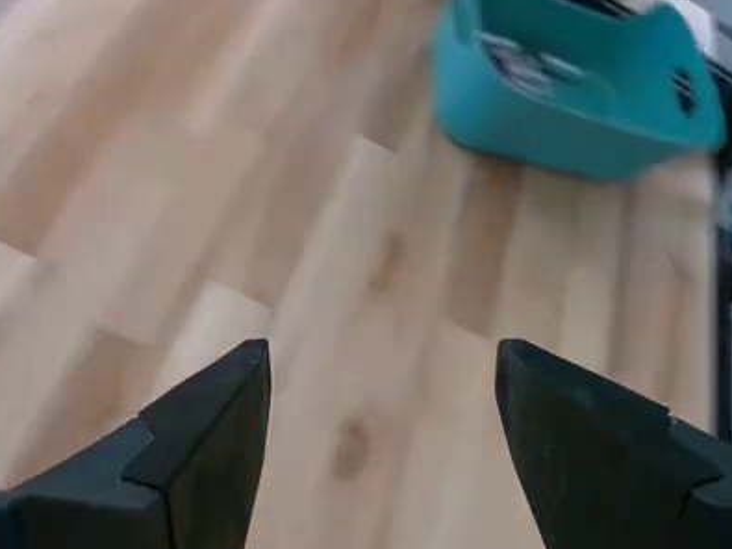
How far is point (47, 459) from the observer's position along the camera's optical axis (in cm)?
27.0

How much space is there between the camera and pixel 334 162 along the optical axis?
1.300 ft

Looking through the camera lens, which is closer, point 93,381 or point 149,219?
point 93,381

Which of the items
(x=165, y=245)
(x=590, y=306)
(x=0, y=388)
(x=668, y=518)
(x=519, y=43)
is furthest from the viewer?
(x=519, y=43)

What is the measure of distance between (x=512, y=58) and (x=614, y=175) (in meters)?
0.127

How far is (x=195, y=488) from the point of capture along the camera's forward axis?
65mm

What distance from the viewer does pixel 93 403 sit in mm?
287

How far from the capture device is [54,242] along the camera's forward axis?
30.7cm

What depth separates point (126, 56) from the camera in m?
0.365

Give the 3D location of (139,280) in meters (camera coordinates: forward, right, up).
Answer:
(0.318, -0.122, -0.003)

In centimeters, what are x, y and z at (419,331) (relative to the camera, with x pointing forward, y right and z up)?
(37.3, 3.3, -3.5)

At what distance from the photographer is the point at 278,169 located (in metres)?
0.377

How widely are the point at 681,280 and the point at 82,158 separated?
439 millimetres

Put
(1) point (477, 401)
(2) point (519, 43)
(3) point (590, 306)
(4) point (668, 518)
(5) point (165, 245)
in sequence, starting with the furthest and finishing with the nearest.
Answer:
(2) point (519, 43) > (3) point (590, 306) > (1) point (477, 401) > (5) point (165, 245) > (4) point (668, 518)

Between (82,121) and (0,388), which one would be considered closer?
(0,388)

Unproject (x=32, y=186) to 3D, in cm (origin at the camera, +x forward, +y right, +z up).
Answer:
(31.3, -18.0, 4.8)

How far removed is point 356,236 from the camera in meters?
0.381

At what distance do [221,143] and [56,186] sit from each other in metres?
0.099

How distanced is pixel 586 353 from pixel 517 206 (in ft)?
0.372

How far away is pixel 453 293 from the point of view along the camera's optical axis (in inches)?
15.46

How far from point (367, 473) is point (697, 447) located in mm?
274

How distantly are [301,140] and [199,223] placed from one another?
0.308 feet

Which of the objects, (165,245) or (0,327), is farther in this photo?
(165,245)
